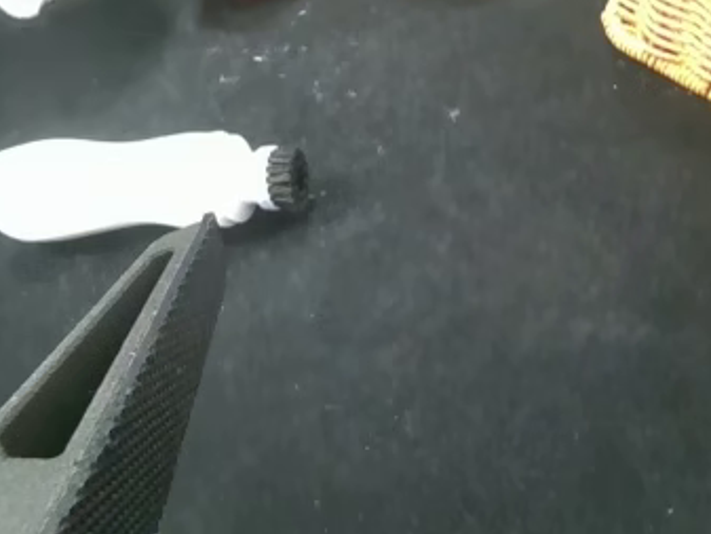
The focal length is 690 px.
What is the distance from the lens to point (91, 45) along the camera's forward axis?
16.24 inches

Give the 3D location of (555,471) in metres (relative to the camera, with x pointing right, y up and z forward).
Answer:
(0.067, -0.068, 0.221)

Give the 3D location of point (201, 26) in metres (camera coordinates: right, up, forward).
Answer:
(-0.085, 0.134, 0.394)

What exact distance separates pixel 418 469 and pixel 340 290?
0.265ft

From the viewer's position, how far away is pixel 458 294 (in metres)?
0.265

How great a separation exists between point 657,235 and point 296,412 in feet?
0.501

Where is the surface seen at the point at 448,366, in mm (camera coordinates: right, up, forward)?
(35, -37, 251)

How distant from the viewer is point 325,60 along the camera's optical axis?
35.2 cm

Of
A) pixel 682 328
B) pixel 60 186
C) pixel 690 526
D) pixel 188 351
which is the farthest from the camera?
pixel 60 186

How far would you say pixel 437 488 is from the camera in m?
0.230

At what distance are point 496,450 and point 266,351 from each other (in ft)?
0.326

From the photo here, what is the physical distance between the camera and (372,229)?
29.2cm

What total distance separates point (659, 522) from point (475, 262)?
0.114 meters

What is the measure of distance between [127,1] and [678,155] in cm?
33.0

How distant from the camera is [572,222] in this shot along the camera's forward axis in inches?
10.47

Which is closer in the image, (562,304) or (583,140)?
(562,304)

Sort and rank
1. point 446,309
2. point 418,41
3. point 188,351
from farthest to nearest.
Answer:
point 418,41, point 446,309, point 188,351

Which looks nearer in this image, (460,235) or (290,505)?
(290,505)

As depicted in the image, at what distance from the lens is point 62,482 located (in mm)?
77

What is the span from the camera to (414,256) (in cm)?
27.9

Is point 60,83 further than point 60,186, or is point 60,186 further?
point 60,83

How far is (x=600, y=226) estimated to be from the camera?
0.858ft

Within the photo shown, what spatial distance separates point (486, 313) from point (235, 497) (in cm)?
11.4
